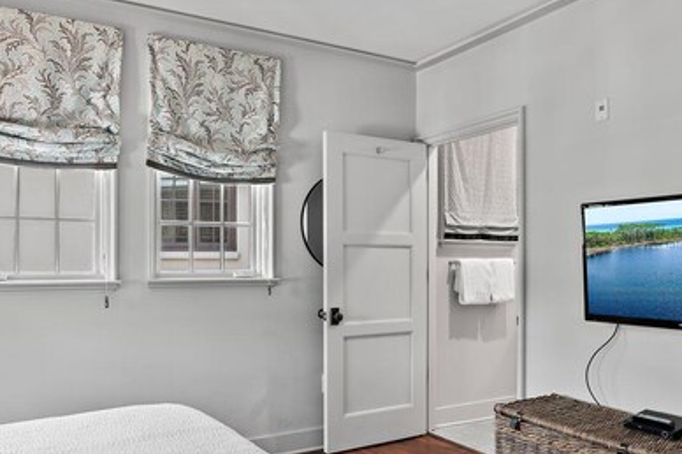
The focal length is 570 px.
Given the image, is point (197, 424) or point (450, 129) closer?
point (197, 424)

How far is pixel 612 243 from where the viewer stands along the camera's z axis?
9.38 feet

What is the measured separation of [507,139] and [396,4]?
1839 mm

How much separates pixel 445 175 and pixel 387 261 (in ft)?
3.15

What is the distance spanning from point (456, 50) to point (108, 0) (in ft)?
7.10

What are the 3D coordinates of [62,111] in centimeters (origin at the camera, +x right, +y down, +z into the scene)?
(-145, -59, 293)

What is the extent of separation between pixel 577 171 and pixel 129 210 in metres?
2.43

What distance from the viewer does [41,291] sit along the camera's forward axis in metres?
2.87

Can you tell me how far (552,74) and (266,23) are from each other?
1667 mm

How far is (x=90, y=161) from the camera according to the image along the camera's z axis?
9.76ft

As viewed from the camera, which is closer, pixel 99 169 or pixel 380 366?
pixel 99 169

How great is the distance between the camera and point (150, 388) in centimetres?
313

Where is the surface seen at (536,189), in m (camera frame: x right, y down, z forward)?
(1.10, -0.21, 3.32)

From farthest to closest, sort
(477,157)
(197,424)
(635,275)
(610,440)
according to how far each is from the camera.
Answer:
(477,157), (635,275), (610,440), (197,424)

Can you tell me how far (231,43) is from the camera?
3536mm

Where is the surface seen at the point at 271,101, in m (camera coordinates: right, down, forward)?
(-0.44, -0.78, 3.61)

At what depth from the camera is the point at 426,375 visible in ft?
13.2

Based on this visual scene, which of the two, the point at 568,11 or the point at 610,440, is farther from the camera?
the point at 568,11

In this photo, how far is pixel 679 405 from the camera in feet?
8.54

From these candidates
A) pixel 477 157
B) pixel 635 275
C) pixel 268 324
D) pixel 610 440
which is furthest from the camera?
pixel 477 157

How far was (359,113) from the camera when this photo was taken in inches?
159

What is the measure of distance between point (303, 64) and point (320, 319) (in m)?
1.67

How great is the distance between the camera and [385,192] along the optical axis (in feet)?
12.8
